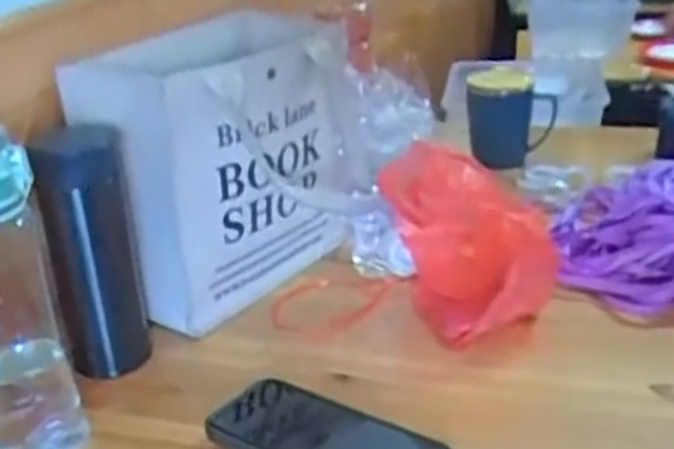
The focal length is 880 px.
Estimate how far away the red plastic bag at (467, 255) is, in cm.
73.5
